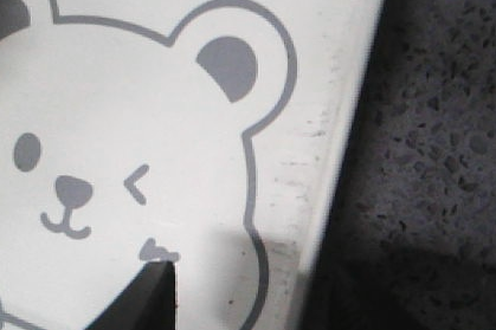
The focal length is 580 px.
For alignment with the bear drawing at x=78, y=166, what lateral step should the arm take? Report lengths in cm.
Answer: left 4.3 cm
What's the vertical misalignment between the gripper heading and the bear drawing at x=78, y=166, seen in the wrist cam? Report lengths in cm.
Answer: up 1.8 cm
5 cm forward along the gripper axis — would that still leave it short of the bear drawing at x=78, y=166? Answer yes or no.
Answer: no
